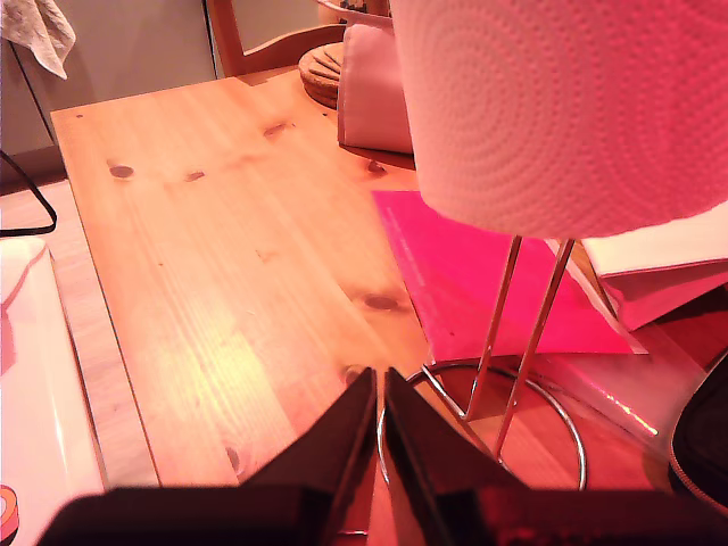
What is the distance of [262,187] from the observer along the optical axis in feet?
1.87

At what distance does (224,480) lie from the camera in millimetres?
323

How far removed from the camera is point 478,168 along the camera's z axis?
0.17 metres

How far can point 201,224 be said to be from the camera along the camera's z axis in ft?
1.69

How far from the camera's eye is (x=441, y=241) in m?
0.49

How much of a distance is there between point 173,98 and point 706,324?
2.285 ft

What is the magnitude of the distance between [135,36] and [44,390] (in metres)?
0.92

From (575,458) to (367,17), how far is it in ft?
1.60

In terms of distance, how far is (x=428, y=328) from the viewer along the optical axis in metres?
0.41

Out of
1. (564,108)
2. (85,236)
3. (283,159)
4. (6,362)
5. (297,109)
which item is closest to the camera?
(564,108)

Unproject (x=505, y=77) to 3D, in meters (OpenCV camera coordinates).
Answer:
(0.037, -0.055, 0.145)

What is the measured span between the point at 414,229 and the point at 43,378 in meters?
0.34

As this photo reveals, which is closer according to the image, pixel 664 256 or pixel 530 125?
pixel 530 125

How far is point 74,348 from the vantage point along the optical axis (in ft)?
1.31

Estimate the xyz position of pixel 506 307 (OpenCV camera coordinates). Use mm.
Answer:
(113, 26, 429)

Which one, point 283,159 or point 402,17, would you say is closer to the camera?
point 402,17

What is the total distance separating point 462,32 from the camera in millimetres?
143

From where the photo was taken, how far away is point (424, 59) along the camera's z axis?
0.531 feet

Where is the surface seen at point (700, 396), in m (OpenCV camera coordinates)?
(0.207, 0.076, 0.326)

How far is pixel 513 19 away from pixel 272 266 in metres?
0.37

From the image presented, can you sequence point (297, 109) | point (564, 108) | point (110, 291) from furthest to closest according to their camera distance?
point (297, 109), point (110, 291), point (564, 108)

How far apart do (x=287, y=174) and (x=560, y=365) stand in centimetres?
36.1

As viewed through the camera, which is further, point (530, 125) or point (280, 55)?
point (280, 55)
